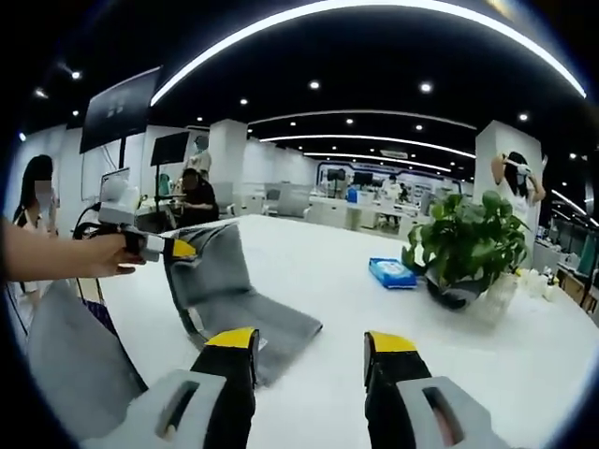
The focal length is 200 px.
- Which one's nearer, the surface at x=405, y=210 or the surface at x=407, y=221?
(A) the surface at x=407, y=221 (B) the surface at x=405, y=210
- A
- the depth at the surface at x=332, y=235?
(A) 2.0 feet (B) 3.5 feet (C) 6.3 feet
- B
- Find the depth of the surface at x=282, y=193.
(A) 19.8 feet (B) 9.0 feet
- B
- Depth reading at the surface at x=211, y=133?
(A) 12.0 feet (B) 7.7 feet (C) 4.9 feet (D) 3.1 feet
- A
- How far into the scene is the surface at x=292, y=407, counting from the camera?
(A) 0.6 feet (B) 1.3 feet (C) 2.7 feet
- A
- Could you estimate how far the surface at x=353, y=211 is from the camera?
(A) 4.9 feet (B) 10.4 feet (C) 47.2 feet (D) 22.2 feet
- B
